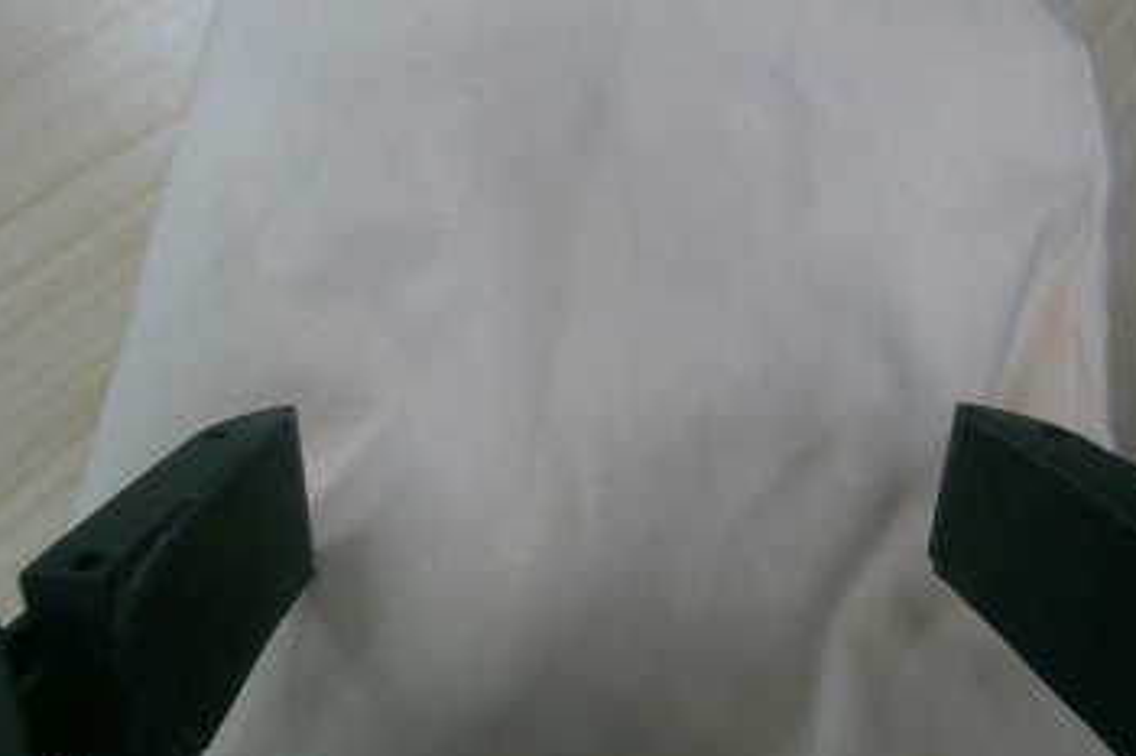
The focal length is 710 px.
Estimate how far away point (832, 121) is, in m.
0.168
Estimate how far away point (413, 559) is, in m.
0.131
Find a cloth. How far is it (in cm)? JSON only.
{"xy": [624, 326], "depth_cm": 14.8}
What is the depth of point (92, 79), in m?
0.166
